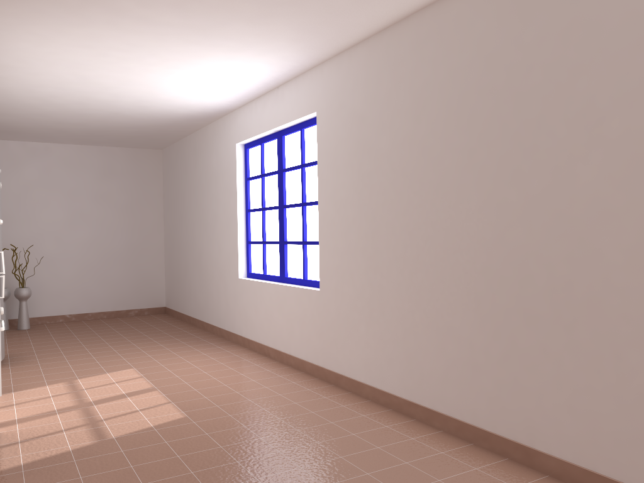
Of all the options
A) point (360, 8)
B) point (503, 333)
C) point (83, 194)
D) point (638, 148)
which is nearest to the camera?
point (638, 148)

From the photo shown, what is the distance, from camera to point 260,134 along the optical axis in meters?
5.40

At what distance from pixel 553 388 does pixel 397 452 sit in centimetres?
87

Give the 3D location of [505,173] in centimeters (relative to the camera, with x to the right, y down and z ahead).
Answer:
(93, -35, 283)

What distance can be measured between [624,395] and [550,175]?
39.6 inches

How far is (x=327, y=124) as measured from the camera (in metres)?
4.31

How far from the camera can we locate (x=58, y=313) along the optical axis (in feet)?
25.5

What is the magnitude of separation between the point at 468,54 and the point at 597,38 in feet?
2.50

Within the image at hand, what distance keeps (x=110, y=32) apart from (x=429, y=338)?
2819 millimetres

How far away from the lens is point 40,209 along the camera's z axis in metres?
7.67

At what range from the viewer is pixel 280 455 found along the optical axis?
9.62ft

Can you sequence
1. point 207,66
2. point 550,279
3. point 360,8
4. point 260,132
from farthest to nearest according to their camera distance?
point 260,132, point 207,66, point 360,8, point 550,279

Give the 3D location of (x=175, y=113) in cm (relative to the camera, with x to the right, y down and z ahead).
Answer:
(-159, -138, 603)

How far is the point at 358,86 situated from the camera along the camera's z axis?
12.9ft

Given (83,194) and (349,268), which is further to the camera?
(83,194)

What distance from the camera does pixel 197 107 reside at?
18.9 ft

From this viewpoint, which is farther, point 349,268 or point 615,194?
point 349,268

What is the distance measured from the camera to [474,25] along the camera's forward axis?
299 cm

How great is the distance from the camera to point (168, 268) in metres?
8.33

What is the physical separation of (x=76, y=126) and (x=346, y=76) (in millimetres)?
3994

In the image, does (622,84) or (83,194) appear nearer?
(622,84)

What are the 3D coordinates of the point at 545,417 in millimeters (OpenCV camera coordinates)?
(1064, 836, 2654)

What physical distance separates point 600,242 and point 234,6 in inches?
92.8
